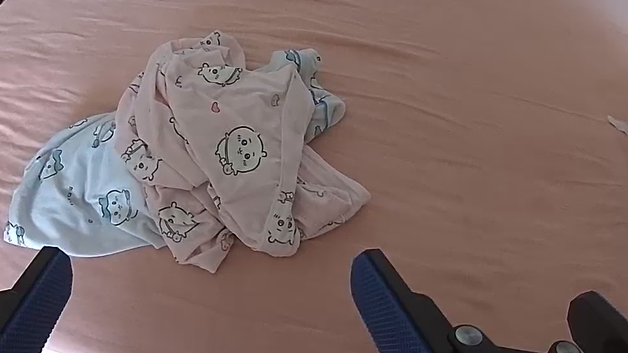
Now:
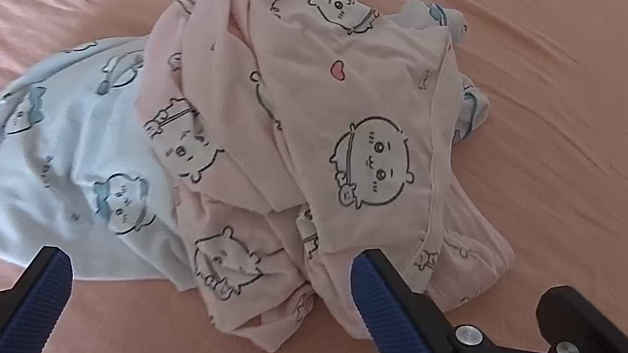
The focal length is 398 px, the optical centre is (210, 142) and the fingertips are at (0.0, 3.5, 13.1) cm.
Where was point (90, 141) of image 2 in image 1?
[93, 175]
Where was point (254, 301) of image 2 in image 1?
[194, 239]
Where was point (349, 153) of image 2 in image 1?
[226, 148]
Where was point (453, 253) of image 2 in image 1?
[311, 194]
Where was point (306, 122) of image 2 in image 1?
[200, 137]
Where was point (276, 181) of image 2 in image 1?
[191, 170]
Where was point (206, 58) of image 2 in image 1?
[146, 116]
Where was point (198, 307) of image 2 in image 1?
[168, 255]
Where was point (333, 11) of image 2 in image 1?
[211, 75]
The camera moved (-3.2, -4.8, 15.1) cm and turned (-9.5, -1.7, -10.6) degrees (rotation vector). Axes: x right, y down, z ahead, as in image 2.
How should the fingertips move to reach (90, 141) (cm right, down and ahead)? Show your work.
Match in image 1: (93, 175)
Lens distortion: small
Corrected for the turn = (93, 175) rotated by (9.5, 1.7, 10.6) degrees = (107, 88)
Shift in y = 88 - 141 = -53 px
Pixels from centre = 88 - 142 = -54 px
Depth = (focal length * move down - pixels from centre * move ahead) / shift = (398 * (-4.8) - (-54) * 15.1) / (-53) = (-1910.4 - (-815.4)) / (-53) = -1095 / (-53) = 20.7 cm
Right of the camera = (x - centre x) * depth / focal length = (90 - 210) * 20.7 / 398 = -6.2 cm
Down from the camera = (y - centre y) * depth / focal length = (141 - 142) * 20.7 / 398 = -0.1 cm
Offset = (right, down, depth) - fingertips = (-6.2, -0.1, 20.7) - (0.0, 3.5, 13.1) = (-6.2, -3.6, 7.6) cm
Between the fingers? no
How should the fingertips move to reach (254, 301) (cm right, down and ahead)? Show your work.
Match in image 1: (194, 239)
Lens distortion: small
Corrected for the turn = (194, 239) rotated by (9.5, 1.7, 10.6) degrees = (195, 168)
Shift in y = 168 - 301 = -133 px
Pixels from centre = 168 - 142 = 26 px
Depth = (focal length * move down - pixels from centre * move ahead) / shift = (398 * (-4.8) - 26 * 15.1) / (-133) = (-1910.4 - 392.6) / (-133) = -2303 / (-133) = 17.3 cm
Right of the camera ~ 2.1 cm
Down from the camera ~ 7.3 cm
Offset = (right, down, depth) - fingertips = (2.1, 7.3, 17.3) - (0.0, 3.5, 13.1) = (2.1, 3.8, 4.2) cm
Between the fingers? no
